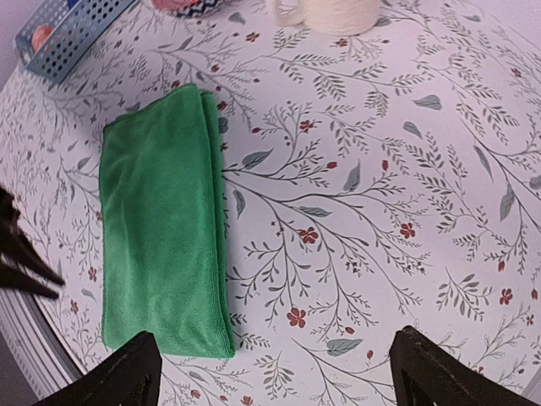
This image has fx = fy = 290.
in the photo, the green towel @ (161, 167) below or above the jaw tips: above
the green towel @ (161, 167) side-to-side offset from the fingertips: left by 0.12 m
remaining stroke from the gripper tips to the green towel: 0.21 m
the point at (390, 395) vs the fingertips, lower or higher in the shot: lower
